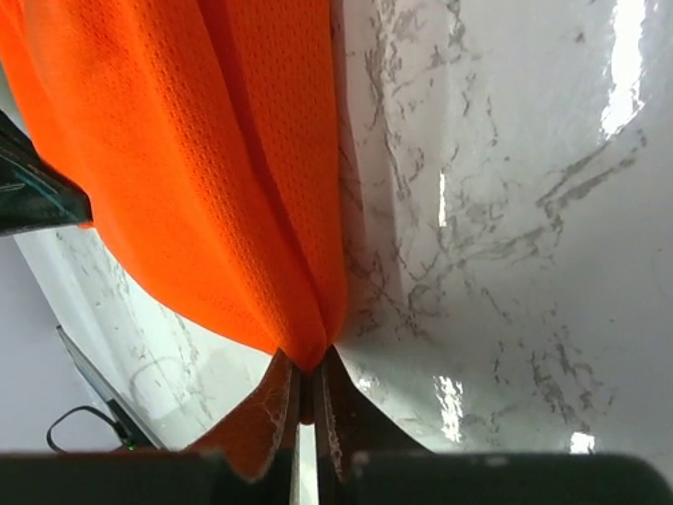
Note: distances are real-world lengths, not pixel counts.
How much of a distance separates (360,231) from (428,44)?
0.046 metres

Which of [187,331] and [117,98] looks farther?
[187,331]

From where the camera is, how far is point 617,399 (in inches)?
3.50

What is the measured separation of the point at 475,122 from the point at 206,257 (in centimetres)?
9.7

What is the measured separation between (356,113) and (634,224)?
0.054m

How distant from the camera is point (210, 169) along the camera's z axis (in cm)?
11.0

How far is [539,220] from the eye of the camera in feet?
0.279

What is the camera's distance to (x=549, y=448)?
0.106 metres

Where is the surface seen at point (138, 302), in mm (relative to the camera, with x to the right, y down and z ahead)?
(-120, 30, 312)

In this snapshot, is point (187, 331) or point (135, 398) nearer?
point (187, 331)

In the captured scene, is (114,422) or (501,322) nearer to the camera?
(501,322)

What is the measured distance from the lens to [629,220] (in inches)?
2.93

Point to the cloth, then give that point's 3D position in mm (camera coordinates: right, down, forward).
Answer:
(186, 146), at (-32, -22, 110)

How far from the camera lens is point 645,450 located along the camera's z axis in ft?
0.292

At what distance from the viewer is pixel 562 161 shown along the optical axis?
0.256 feet

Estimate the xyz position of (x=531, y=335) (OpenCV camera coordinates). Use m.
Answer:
(0.036, 0.015, 0.097)

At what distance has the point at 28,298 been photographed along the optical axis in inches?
29.80

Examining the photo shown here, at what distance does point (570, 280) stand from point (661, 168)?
0.023m
